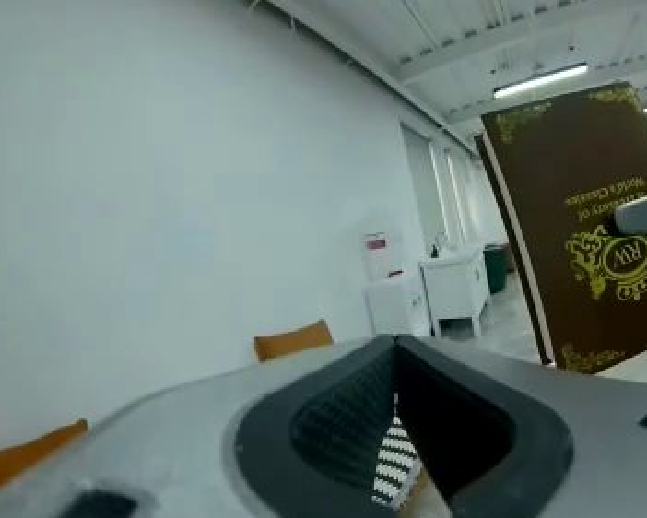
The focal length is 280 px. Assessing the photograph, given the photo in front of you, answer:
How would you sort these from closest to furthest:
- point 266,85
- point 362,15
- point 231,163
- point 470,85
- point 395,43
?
point 231,163 < point 266,85 < point 362,15 < point 395,43 < point 470,85

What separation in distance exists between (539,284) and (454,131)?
4.676 m

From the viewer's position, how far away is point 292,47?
161.8 cm

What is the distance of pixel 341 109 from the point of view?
2014 mm

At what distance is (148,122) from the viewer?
98.5 cm

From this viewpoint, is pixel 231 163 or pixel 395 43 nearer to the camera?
pixel 231 163

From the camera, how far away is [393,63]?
2381 millimetres

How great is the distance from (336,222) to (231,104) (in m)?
0.953

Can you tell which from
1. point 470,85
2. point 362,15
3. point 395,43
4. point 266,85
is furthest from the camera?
point 470,85

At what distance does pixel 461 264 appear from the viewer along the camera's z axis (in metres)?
2.484

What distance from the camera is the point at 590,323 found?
160 millimetres

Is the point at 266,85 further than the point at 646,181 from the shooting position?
Yes

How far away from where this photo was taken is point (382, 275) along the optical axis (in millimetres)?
1877

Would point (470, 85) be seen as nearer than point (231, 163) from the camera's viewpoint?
No

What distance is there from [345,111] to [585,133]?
2.204m

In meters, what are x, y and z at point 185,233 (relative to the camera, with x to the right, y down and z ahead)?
(-0.554, -0.088, 1.105)

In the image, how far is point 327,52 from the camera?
6.344 feet

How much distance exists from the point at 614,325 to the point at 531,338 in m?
2.563

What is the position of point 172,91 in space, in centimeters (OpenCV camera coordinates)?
(-69.7, -68.6, 105.1)

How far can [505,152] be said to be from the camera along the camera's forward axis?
0.602ft

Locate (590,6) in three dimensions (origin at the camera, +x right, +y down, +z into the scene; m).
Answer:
(2.258, -2.165, 1.055)

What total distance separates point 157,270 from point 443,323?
9.185ft

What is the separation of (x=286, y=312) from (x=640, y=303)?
139.7cm
